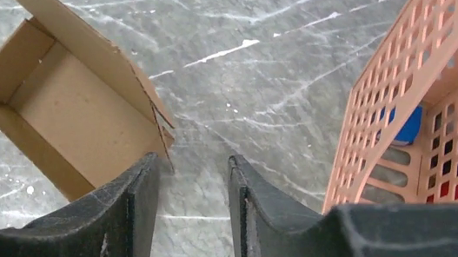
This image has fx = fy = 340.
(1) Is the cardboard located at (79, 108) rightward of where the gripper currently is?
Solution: Nope.
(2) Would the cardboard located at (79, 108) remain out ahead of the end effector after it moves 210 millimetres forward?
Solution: Nope.
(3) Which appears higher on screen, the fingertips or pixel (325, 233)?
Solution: The fingertips.
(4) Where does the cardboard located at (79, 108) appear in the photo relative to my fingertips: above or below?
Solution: Above.
